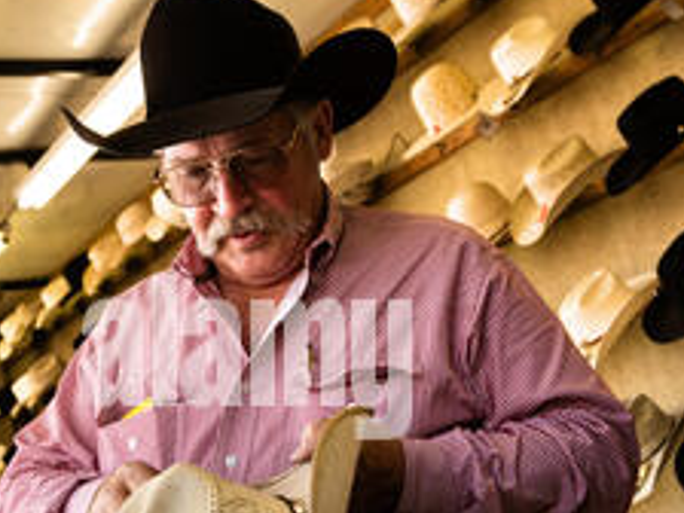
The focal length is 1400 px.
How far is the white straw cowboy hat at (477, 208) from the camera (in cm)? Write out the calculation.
Edge pixels: (448, 199), (509, 232)
Physical span: about 27.5 cm
Span in pixels = sqrt((509 - 448)^2 + (232 - 199)^2) = 69 px
Distance = focal length * physical span / span in pixels = 1400 * 27.5 / 69 = 558.0 cm
